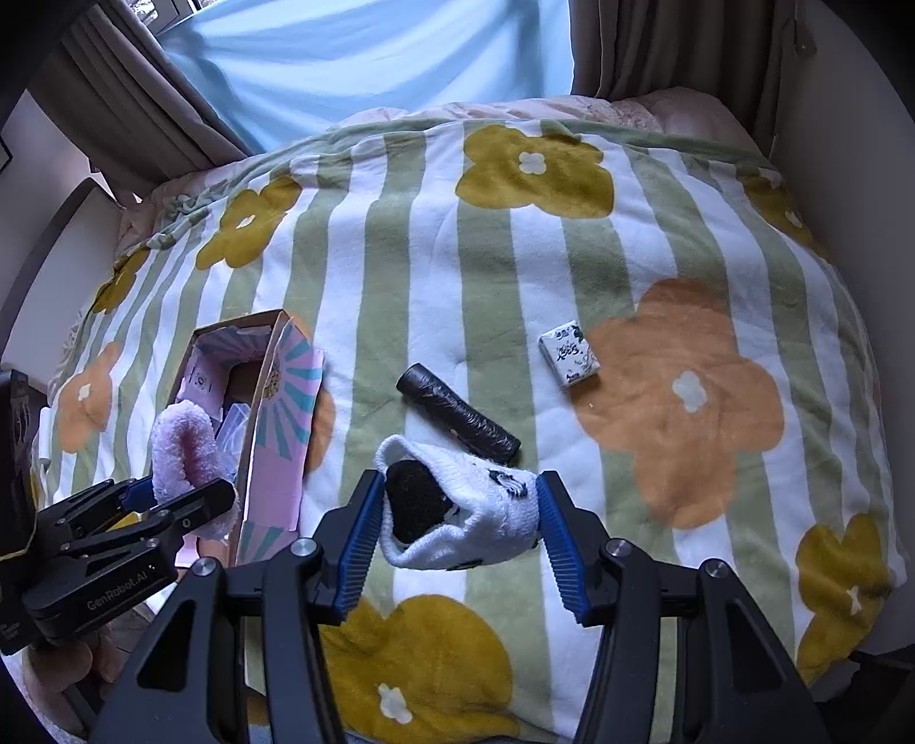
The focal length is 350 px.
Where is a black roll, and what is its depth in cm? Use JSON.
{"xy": [481, 435], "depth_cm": 33.6}
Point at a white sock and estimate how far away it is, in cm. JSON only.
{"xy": [493, 523], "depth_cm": 9.3}
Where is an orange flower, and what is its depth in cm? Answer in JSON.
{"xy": [672, 396], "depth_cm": 32.0}
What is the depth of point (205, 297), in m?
0.486
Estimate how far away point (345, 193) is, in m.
0.521
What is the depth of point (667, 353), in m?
0.337
